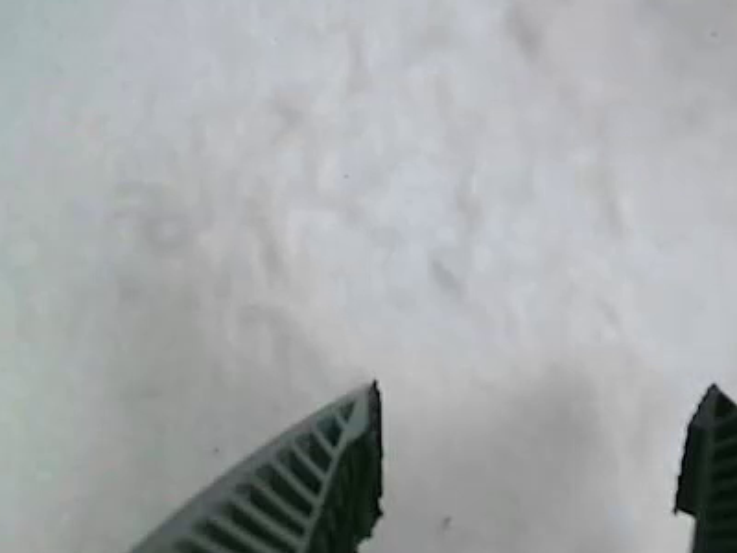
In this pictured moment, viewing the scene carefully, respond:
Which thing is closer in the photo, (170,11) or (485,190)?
(485,190)

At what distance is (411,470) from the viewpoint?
0.492 feet

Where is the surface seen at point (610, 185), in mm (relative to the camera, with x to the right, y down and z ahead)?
(43, -16, 147)

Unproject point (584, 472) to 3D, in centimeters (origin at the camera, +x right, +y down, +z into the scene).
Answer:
(3.6, 3.3, 14.0)

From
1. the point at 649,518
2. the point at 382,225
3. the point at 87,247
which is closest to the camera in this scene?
the point at 649,518

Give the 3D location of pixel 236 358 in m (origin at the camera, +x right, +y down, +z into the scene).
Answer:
(-0.026, 0.016, 0.166)

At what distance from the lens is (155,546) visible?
0.309 ft

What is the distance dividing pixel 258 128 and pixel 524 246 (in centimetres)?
6.2

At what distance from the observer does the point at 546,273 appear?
0.148 m

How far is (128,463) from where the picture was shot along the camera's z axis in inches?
6.67

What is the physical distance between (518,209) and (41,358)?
4.12 inches

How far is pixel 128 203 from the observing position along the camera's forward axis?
0.182m

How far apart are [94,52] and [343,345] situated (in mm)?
92

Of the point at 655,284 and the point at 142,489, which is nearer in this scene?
the point at 655,284

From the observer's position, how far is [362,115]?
0.167 m

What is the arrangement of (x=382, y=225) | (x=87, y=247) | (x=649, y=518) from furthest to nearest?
(x=87, y=247) → (x=382, y=225) → (x=649, y=518)

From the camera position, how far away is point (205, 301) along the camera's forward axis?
171mm

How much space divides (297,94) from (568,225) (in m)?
0.063

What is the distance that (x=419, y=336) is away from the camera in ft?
0.506

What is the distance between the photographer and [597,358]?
0.468 ft

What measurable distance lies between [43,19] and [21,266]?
59 mm

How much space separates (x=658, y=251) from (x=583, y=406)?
3.0 centimetres

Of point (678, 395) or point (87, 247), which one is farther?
point (87, 247)
